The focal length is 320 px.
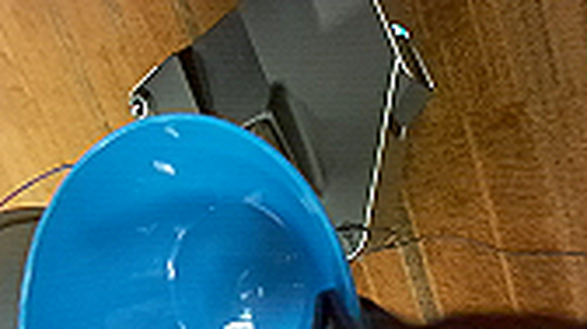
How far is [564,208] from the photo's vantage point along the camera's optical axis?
674 mm

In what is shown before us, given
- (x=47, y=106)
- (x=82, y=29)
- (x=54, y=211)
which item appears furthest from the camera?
(x=47, y=106)

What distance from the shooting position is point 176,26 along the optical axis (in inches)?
39.20

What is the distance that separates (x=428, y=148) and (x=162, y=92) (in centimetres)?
64.0

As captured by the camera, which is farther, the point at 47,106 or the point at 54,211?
the point at 47,106

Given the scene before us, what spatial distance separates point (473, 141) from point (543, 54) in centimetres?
20.8

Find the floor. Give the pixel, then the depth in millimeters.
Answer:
(515, 159), 687 millimeters

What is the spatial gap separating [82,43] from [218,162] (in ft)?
4.618

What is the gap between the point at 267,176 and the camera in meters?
0.150

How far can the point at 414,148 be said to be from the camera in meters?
0.766

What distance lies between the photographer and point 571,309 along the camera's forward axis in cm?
72.5

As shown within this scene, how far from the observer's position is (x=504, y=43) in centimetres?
64.0

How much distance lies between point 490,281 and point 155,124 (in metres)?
0.910

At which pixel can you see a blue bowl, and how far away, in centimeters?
(183, 236), 18.9 centimeters

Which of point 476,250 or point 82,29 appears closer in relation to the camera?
point 476,250

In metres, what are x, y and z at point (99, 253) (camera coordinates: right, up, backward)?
(-0.103, -0.047, -0.167)

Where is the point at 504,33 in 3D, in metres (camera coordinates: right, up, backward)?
(0.427, 0.265, -0.635)

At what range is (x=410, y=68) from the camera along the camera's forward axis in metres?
0.488

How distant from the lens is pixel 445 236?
2.622 feet
